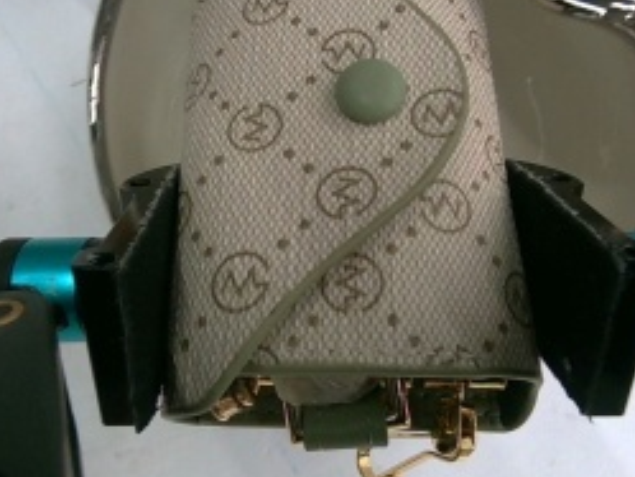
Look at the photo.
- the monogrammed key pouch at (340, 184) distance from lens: 3.6 inches
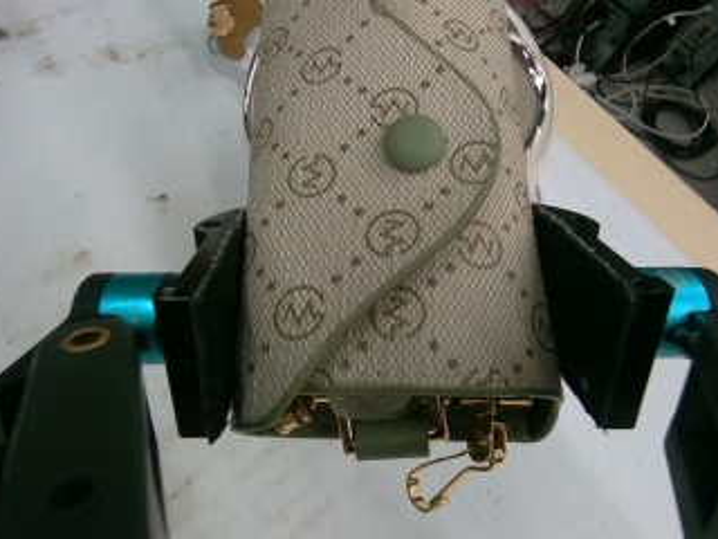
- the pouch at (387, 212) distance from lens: 3.7 inches
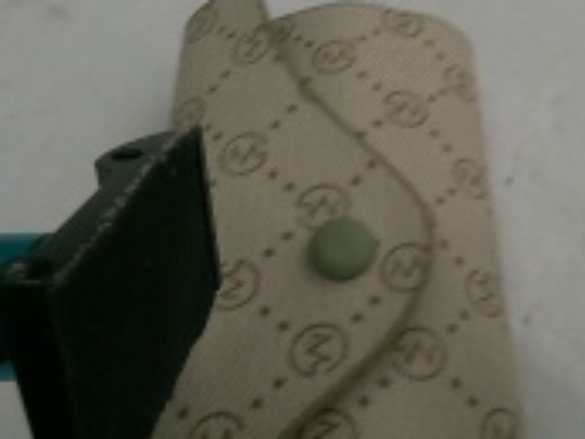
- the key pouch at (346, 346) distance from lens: 4.2 inches
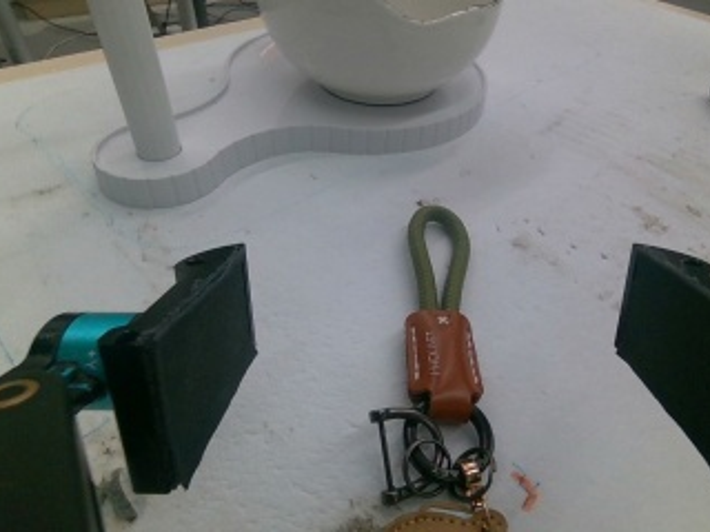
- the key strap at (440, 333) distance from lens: 6.5 inches
